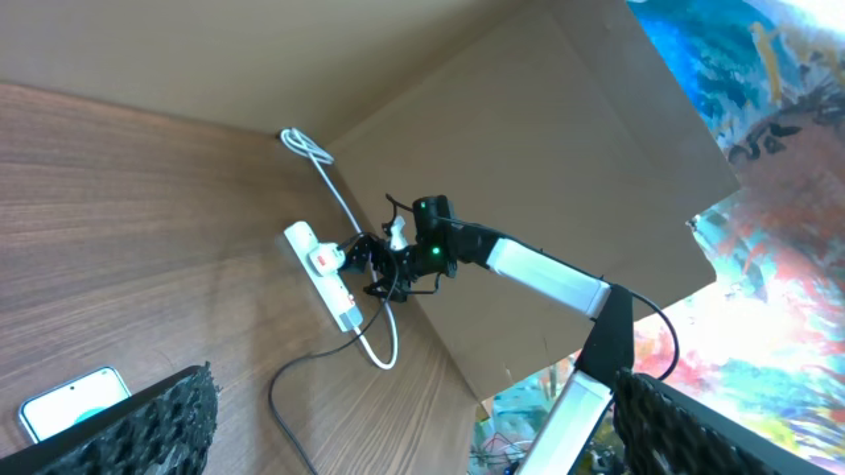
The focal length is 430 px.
horizontal and vertical gripper correction for the phone - left 26.3 centimetres, down 17.3 centimetres
the phone along-axis offset from the fingertips - 14.9 centimetres
